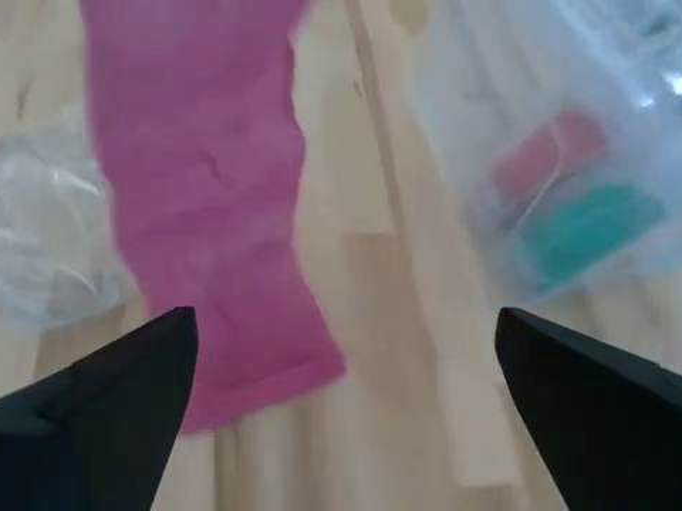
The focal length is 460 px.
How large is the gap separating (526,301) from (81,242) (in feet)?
0.952

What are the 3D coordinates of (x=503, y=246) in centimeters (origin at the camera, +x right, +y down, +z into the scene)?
(11.2, -0.6, 32.6)

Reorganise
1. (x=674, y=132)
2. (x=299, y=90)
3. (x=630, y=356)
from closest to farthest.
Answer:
(x=630, y=356)
(x=674, y=132)
(x=299, y=90)

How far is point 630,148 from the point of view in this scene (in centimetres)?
19.3

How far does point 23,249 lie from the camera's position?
10.45 inches

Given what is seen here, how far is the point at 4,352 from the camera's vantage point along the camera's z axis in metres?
0.230

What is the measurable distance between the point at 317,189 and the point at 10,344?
210mm

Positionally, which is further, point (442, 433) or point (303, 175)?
point (303, 175)

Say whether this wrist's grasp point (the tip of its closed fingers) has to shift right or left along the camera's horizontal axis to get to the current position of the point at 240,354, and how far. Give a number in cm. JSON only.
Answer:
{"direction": "left", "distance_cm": 6.0}

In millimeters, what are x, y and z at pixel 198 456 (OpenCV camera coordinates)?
(-72, 101, 225)

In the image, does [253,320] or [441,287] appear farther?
[441,287]

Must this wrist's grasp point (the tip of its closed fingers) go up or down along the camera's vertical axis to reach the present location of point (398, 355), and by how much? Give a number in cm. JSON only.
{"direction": "down", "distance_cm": 4.1}

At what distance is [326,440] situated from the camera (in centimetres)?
24.2

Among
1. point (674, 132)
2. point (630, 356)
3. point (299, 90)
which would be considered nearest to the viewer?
point (630, 356)

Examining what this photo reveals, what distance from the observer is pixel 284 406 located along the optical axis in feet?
0.813

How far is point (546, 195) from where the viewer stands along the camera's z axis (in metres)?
0.289

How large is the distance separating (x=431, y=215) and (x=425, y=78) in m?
0.141

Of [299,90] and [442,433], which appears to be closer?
[442,433]

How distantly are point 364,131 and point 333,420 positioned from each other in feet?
0.737

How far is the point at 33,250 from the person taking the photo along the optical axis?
0.266 metres

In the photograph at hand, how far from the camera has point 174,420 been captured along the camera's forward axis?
0.289 feet

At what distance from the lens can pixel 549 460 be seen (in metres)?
0.092

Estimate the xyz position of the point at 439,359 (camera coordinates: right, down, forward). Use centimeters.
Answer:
(5.9, 6.2, 28.1)

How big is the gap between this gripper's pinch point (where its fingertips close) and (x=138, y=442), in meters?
0.053

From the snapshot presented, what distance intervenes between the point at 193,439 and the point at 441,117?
12.19 inches

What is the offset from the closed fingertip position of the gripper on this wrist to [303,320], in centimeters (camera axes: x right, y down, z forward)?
(-2.6, 2.1, 16.7)

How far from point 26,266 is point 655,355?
402mm
